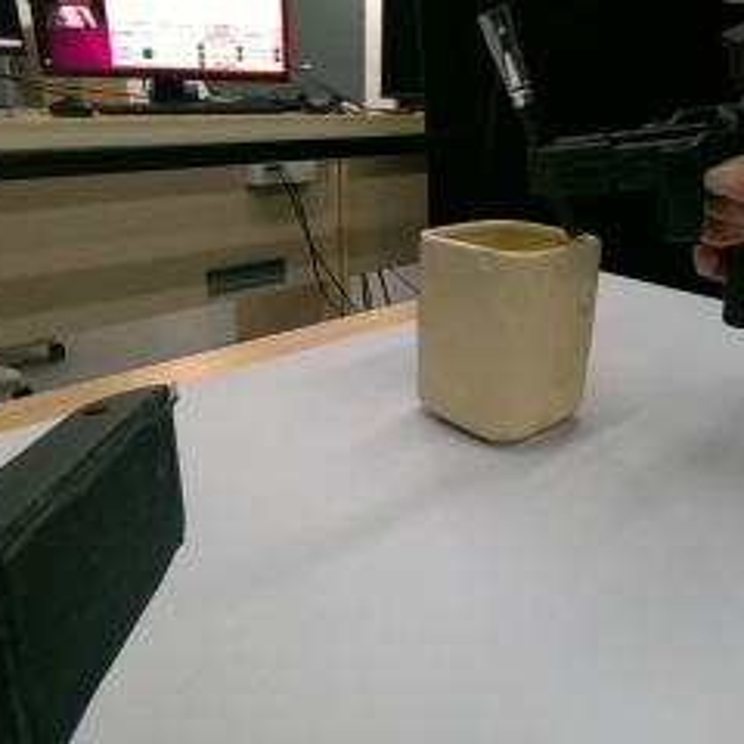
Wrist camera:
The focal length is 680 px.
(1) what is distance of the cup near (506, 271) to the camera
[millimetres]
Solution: 333 mm
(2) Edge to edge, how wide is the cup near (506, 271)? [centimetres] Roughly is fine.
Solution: 10 cm
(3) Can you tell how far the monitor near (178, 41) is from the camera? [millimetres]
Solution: 1640 mm
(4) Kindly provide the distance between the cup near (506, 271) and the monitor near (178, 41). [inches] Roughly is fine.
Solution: 64 in
